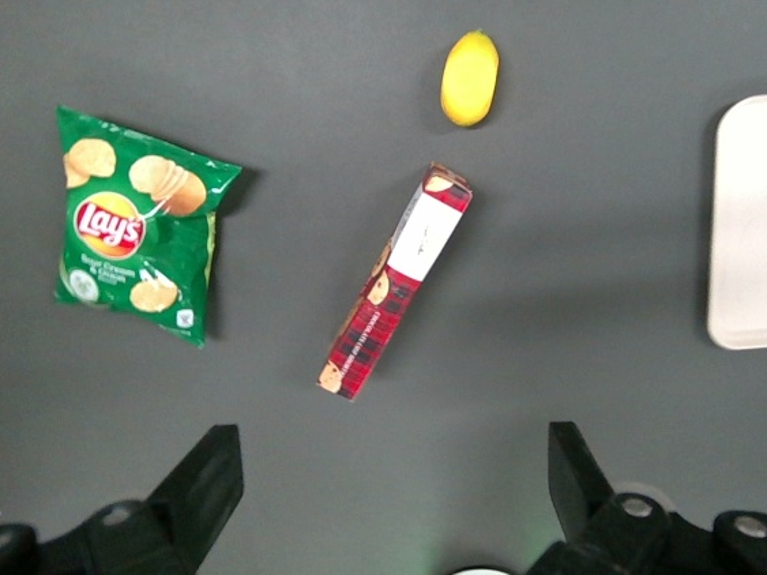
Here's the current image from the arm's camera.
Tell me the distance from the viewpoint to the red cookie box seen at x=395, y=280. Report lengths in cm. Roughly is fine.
49
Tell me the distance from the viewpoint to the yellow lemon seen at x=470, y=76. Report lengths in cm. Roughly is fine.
46
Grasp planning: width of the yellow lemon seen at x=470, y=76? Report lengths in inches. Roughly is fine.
2
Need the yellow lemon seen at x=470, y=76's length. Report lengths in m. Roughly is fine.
0.09
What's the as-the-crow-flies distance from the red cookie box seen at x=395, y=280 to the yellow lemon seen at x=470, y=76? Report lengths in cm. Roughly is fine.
19
